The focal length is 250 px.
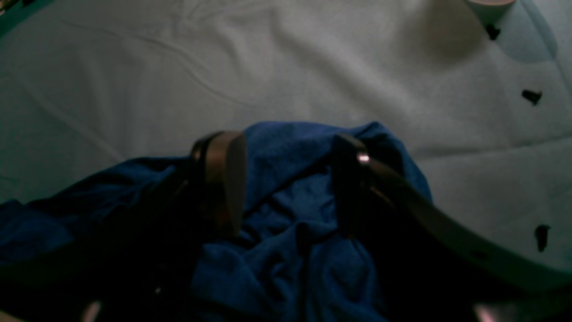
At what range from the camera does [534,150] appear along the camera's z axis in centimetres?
20.0

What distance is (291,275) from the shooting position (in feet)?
0.605

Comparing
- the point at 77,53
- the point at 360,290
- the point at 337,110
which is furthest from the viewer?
the point at 77,53

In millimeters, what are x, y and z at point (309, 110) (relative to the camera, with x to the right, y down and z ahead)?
(23, -52, 252)

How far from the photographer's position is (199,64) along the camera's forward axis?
29.7 centimetres

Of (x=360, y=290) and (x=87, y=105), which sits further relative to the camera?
(x=87, y=105)

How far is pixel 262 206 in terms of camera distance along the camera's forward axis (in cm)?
21.9

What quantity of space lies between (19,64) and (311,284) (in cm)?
51.8

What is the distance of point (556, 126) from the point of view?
201 mm

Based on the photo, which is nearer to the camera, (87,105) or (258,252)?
(258,252)

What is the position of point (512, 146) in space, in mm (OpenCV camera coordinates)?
(190, -13, 204)

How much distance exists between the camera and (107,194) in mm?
248

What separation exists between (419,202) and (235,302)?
0.165 meters

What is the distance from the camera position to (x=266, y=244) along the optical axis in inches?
7.72

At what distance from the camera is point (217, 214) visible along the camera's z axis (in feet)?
0.274

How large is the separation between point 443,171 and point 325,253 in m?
0.124

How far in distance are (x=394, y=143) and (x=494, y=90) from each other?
12.0 cm

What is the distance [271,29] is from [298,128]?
0.481 ft

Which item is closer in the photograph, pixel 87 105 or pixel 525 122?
pixel 525 122

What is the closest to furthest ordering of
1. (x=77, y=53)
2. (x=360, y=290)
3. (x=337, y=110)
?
(x=360, y=290) < (x=337, y=110) < (x=77, y=53)

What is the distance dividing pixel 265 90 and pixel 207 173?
0.684 ft

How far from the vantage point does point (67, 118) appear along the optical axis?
0.308 m

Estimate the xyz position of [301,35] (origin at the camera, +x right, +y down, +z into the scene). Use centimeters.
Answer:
(1.7, -14.4, 28.1)
